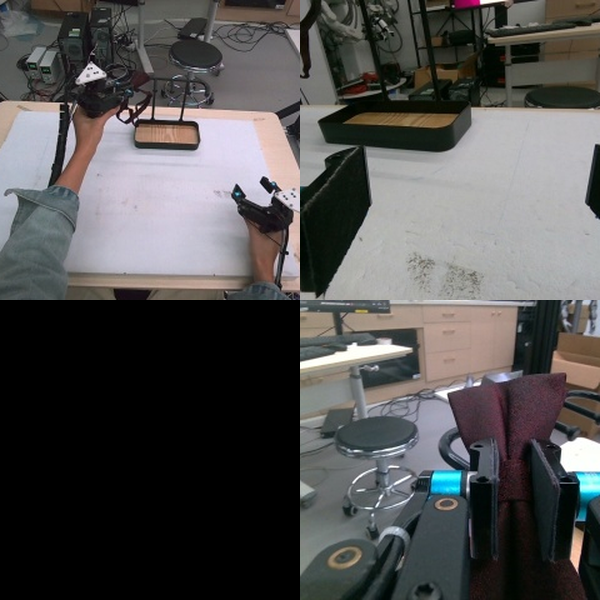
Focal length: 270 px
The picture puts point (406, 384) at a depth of 2.68 metres.
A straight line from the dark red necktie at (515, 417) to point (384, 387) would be 2.57 metres long.
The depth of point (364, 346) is 1.52 metres.
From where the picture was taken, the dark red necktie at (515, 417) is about 0.12 metres away.
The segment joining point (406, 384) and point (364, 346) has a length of 1.17 metres.
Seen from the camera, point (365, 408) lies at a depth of 1.82 metres.
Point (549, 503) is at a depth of 0.08 metres.
